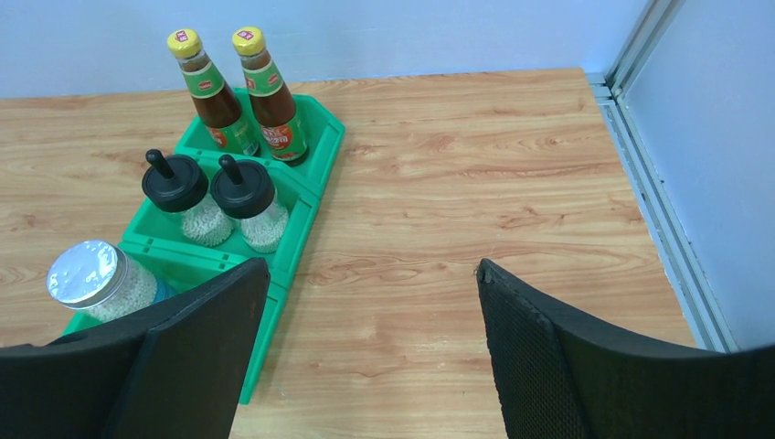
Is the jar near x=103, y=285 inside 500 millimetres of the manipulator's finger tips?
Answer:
yes
